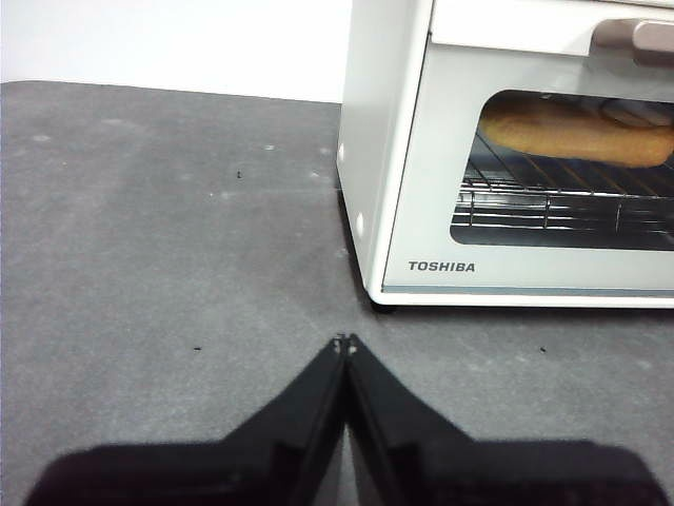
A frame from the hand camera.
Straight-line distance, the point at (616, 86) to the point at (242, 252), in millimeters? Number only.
258
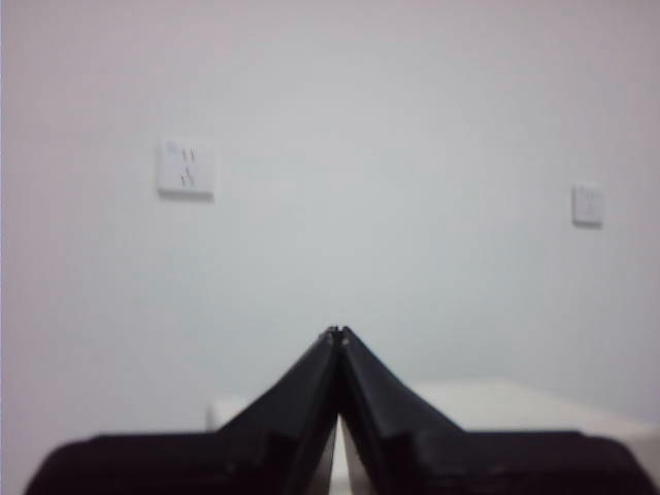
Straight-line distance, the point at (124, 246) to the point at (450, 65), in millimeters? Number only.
682
